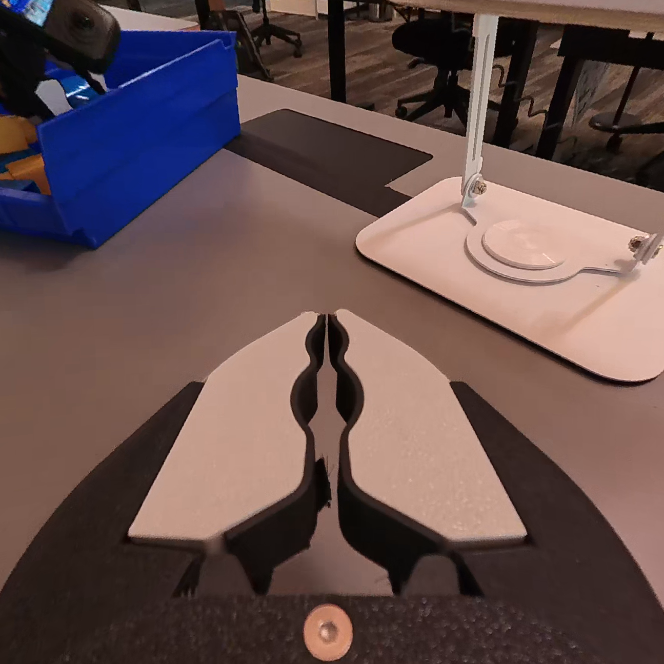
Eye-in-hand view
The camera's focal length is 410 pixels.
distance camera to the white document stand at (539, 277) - 0.289m.
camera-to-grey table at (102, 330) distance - 0.284m.
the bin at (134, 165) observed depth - 0.371m.
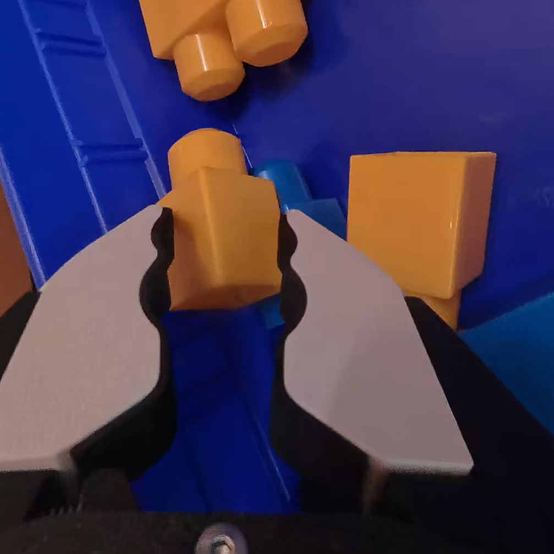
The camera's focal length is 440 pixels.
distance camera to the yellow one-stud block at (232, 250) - 0.130m.
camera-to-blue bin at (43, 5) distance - 0.150m.
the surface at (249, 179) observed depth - 0.140m.
